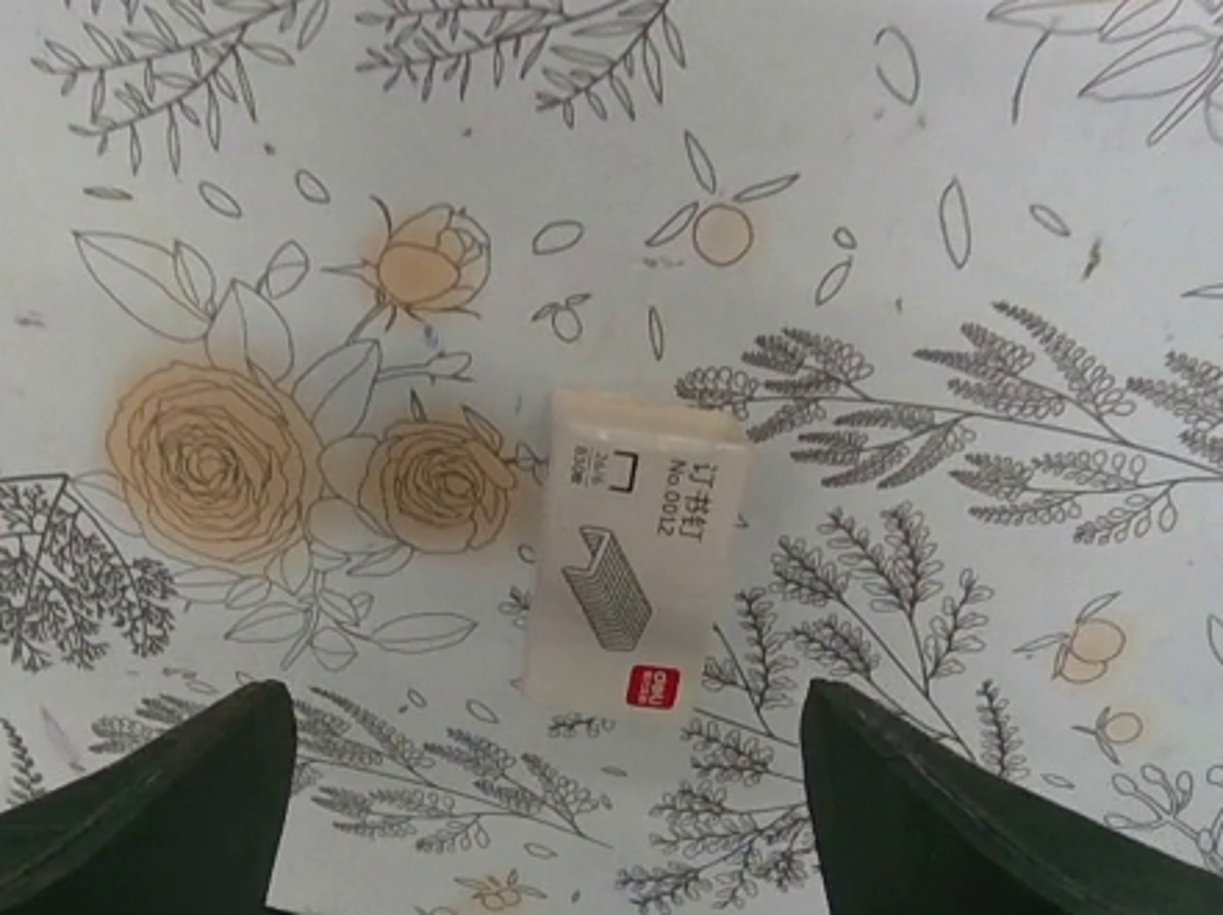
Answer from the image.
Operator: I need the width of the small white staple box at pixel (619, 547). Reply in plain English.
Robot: A grasp on the small white staple box at pixel (619, 547) requires a jaw opening of about 3.1cm.
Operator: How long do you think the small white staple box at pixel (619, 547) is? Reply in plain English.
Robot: The longest measurement of the small white staple box at pixel (619, 547) is around 5.5cm.
